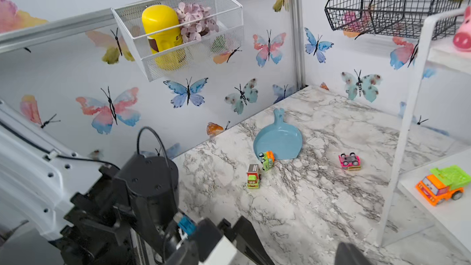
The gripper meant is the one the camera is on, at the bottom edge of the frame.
**Question:** Left or right: where is the orange truck at (443, 183) relative to the jaws?
**Answer:** Right

**Question:** Estimate depth: the orange truck at (443, 183).
**Answer:** 10.4 in

